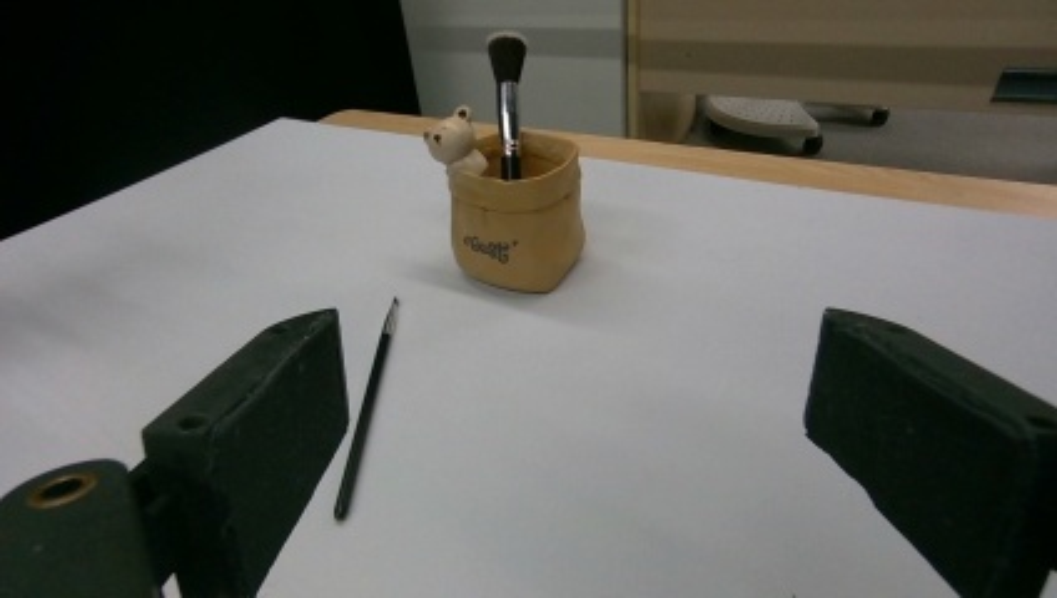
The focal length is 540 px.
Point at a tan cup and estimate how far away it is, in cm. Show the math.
Pixel: (519, 235)
Edges: (453, 215), (580, 209)
Size in pixels = √((580 − 453)² + (215 − 209)²) = 127 px
Real size ≈ 7.5 cm
Distance from the camera = focal length × real size ÷ size in pixels = 540 × 7.5 ÷ 127 = 31.9 cm
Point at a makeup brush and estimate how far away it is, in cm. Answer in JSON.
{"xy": [507, 46], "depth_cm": 32.4}
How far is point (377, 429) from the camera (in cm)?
26.1
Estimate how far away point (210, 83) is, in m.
1.317
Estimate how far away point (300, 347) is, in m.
0.079
